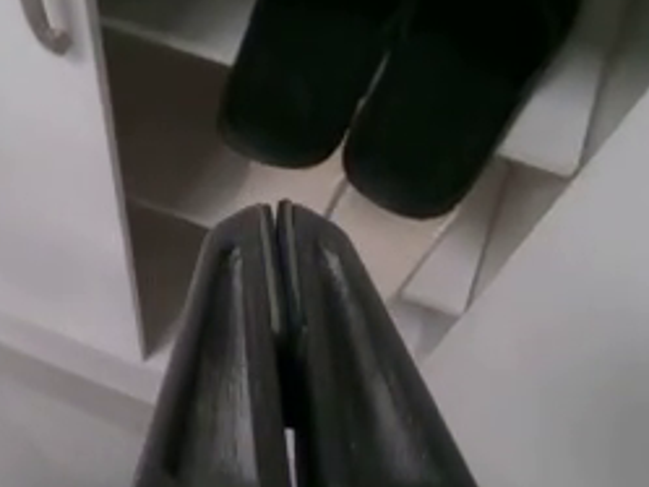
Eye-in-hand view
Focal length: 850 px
- more remote of the spot at (x=264, y=102) and the spot at (x=79, y=433): spot at (x=79, y=433)
- closer to viewer the spot at (x=452, y=53) vs the spot at (x=165, y=191): spot at (x=452, y=53)
- lens-to-spot at (x=168, y=139) distance (m): 0.755
- the spot at (x=452, y=53) to the spot at (x=264, y=102) dist (m): 0.116
